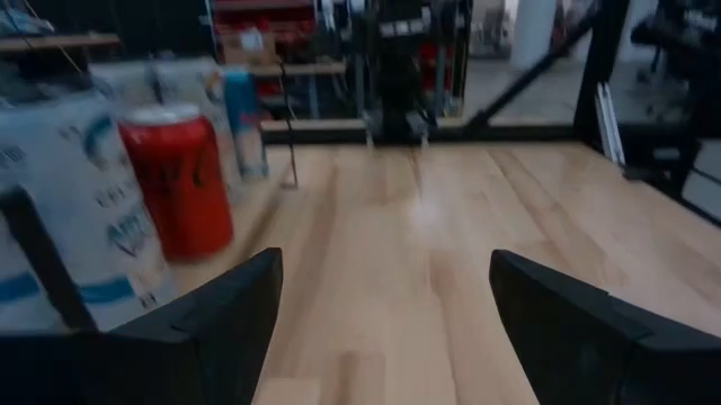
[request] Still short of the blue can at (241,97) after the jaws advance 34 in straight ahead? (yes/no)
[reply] no
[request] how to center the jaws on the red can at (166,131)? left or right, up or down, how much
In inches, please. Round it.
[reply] 6 to the left and 1 up
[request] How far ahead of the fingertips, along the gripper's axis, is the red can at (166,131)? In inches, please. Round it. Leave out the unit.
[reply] 7
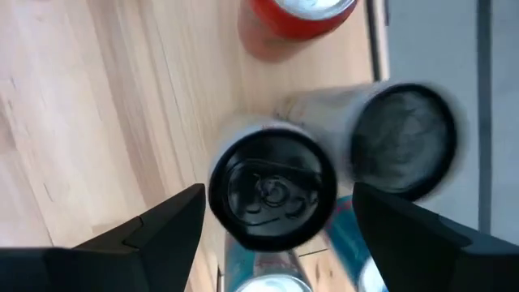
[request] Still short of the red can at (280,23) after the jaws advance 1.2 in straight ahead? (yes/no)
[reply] yes
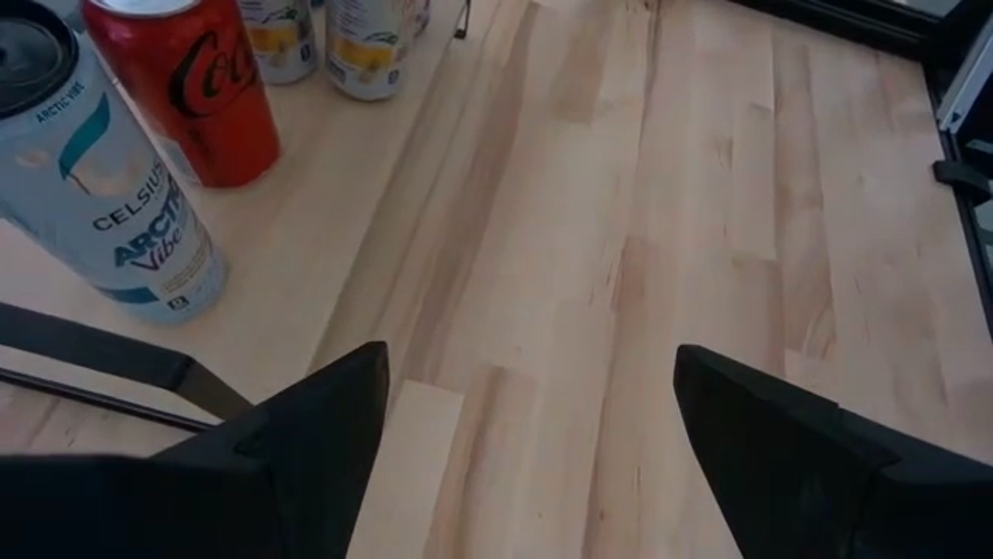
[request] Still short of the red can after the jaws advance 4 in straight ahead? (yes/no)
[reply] yes
